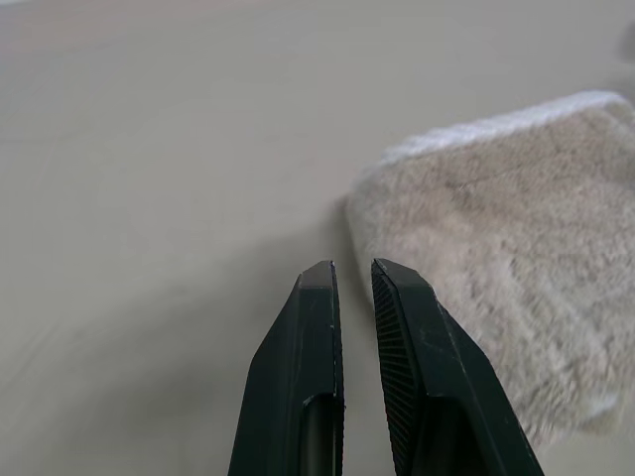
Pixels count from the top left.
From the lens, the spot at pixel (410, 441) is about 0.063m away.
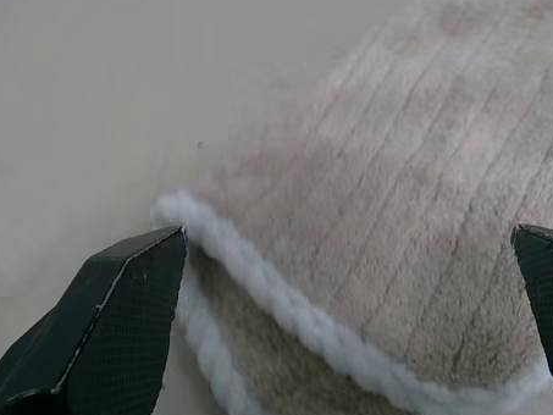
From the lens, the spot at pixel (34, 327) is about 0.067m away.
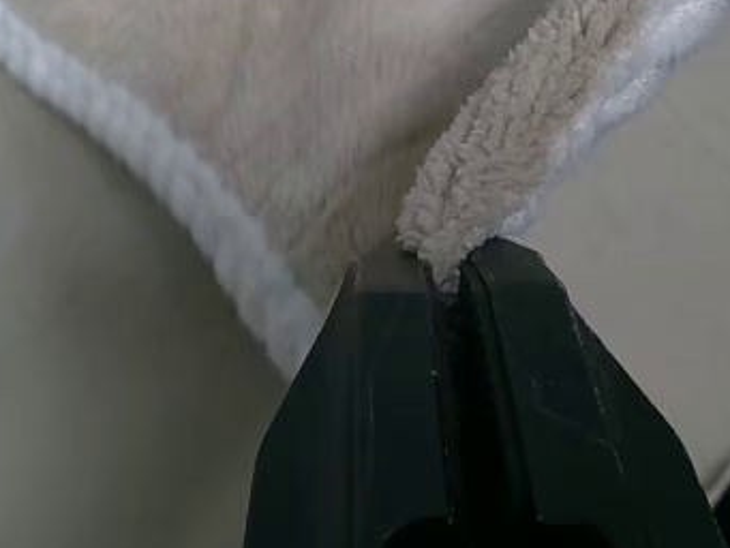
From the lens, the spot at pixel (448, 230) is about 0.085m away.
